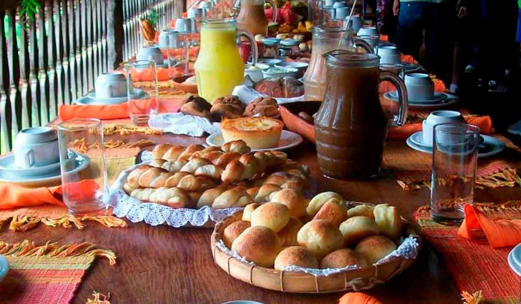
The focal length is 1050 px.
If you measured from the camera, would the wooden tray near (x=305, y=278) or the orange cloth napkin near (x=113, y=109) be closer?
the wooden tray
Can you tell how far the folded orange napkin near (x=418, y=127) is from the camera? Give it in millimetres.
~2297 mm
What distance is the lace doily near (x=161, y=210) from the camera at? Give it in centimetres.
~171.5 cm
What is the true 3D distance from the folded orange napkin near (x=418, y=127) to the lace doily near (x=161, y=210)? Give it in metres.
~0.788 m
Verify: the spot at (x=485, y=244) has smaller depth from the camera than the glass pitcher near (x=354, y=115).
yes
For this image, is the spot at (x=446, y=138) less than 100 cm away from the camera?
no
